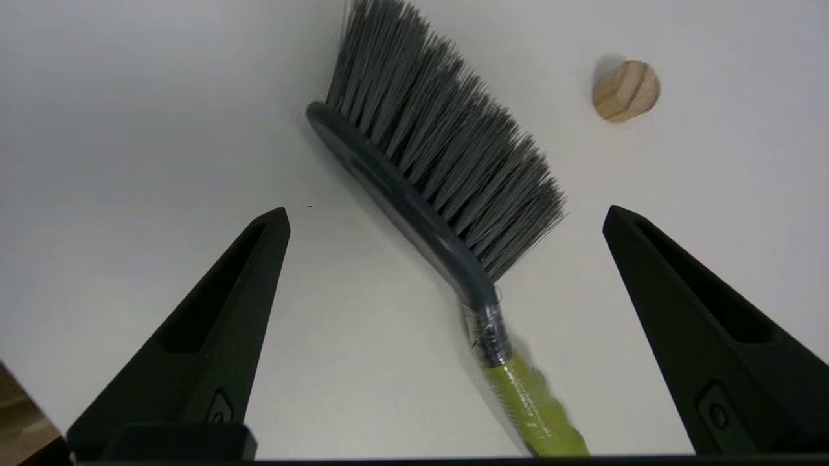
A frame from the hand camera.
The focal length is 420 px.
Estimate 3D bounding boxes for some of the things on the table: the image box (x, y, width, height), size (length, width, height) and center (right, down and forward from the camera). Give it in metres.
- wooden block: [593, 61, 67, 62]; [0.032, 0.031, 0.022]; [0.130, -0.087, 0.257] m

